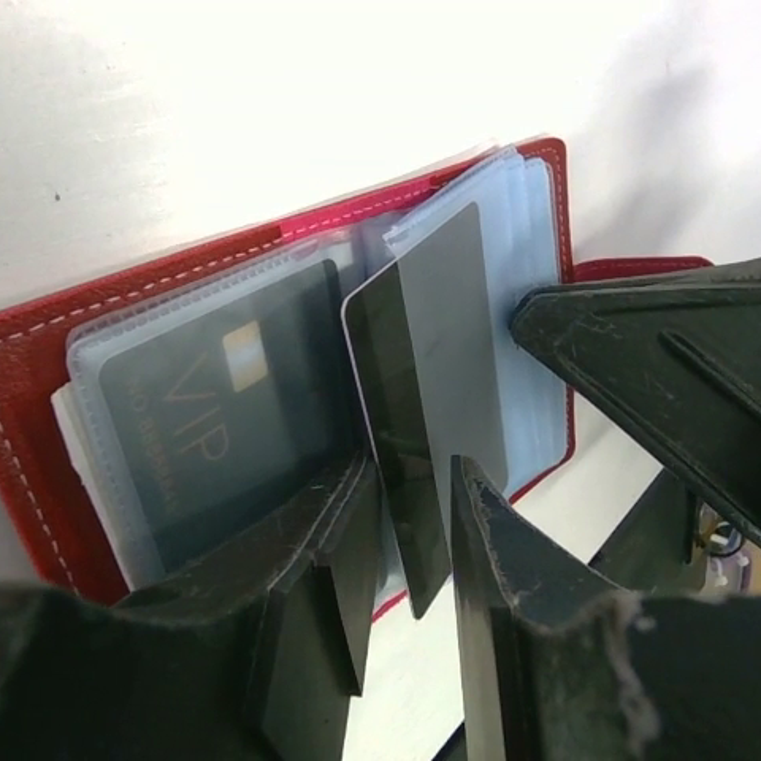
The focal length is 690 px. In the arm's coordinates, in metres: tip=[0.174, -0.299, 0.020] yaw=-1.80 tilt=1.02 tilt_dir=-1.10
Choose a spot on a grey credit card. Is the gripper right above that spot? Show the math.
Grey credit card: at (416, 316)
Going straight down, the gripper lands at: (408, 463)
Error right in the image: about 0.005 m
Error up in the image: about 0.032 m
Image right, in the arm's axes = (cos(yaw), sin(yaw)) = (cos(-1.80), sin(-1.80)) = (-0.227, -0.974)
Image up, in the arm's axes = (-sin(yaw), cos(yaw)) = (0.974, -0.227)
Move = error right * image right + error up * image up = 0.005 * (-0.227, -0.974) + 0.032 * (0.974, -0.227) = (0.030, -0.012) m
New position = tip + move = (0.174, -0.299) + (0.030, -0.012) = (0.204, -0.311) m
Length of the move = sqrt(0.030^2 + (-0.012)^2) = 0.032 m
Lined up (within 0.02 m)? 0.032 >= 0.02, so no
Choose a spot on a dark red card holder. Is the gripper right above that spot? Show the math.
Dark red card holder: at (0, 357)
Going straight down, the gripper lands at: (408, 463)
Error right in the image: about -0.071 m
Error up in the image: about 0.038 m
Image right, in the arm's axes = (cos(yaw), sin(yaw)) = (cos(-1.80), sin(-1.80)) = (-0.227, -0.974)
Image up, in the arm's axes = (-sin(yaw), cos(yaw)) = (0.974, -0.227)
Move = error right * image right + error up * image up = -0.071 * (-0.227, -0.974) + 0.038 * (0.974, -0.227) = (0.053, 0.061) m
New position = tip + move = (0.174, -0.299) + (0.053, 0.061) = (0.227, -0.238) m
Length of the move = sqrt(0.053^2 + 0.061^2) = 0.081 m
Lined up (within 0.02 m)? 0.081 >= 0.02, so no
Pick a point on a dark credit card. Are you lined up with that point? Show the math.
Dark credit card: at (229, 392)
Going straight down, the gripper lands at: (408, 463)
Error right in the image: about -0.039 m
Error up in the image: about 0.025 m
Image right, in the arm's axes = (cos(yaw), sin(yaw)) = (cos(-1.80), sin(-1.80)) = (-0.227, -0.974)
Image up, in the arm's axes = (-sin(yaw), cos(yaw)) = (0.974, -0.227)
Move = error right * image right + error up * image up = -0.039 * (-0.227, -0.974) + 0.025 * (0.974, -0.227) = (0.033, 0.032) m
New position = tip + move = (0.174, -0.299) + (0.033, 0.032) = (0.207, -0.267) m
Length of the move = sqrt(0.033^2 + 0.032^2) = 0.046 m
Lined up (within 0.02 m)? 0.046 >= 0.02, so no
